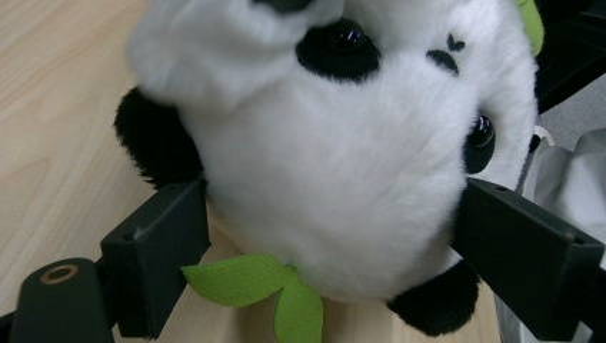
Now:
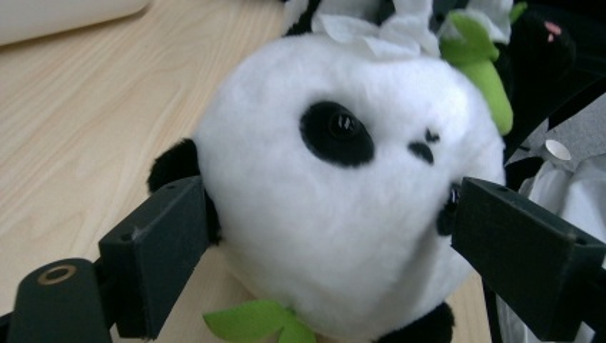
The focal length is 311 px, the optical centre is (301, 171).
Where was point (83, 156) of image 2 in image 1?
[49, 96]
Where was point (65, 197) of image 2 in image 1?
[26, 141]
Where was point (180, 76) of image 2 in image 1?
hidden
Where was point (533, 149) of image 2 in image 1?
hidden
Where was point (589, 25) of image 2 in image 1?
out of view
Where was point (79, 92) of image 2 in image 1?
[44, 23]
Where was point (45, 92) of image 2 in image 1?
out of view
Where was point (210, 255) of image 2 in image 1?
hidden
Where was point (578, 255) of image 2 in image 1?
on the gripper
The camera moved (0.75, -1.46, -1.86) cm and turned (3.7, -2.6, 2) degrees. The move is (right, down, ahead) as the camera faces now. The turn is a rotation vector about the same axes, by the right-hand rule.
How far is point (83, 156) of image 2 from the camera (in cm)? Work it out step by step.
Same point in image 1: (49, 96)
Lens distortion: small
Without the rotation = (49, 96) rotated by (-3.7, 2.6, -2) degrees = (72, 127)
Disparity in y = 127 - 156 = -29 px
Pixels from centre = 127 - 171 = -44 px
Depth = (focal length * move down - pixels from centre * move ahead) / disparity = (311 * (-1.46) - (-44) * (-1.86)) / (-29) = (-454.06 - 81.84) / (-29) = -535.9 / (-29) = 18.5 cm
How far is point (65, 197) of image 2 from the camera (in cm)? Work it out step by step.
Same point in image 1: (26, 141)
Lens distortion: small
Without the rotation = (26, 141) rotated by (-3.7, 2.6, -2) degrees = (50, 171)
Disparity in y = 171 - 197 = -26 px
Pixels from centre = 171 - 171 = 0 px
Depth = (focal length * move down - pixels from centre * move ahead) / disparity = (311 * (-1.46) - 0 * (-1.86)) / (-26) = (-454.06 - 0) / (-26) = -454.06 / (-26) = 17.5 cm
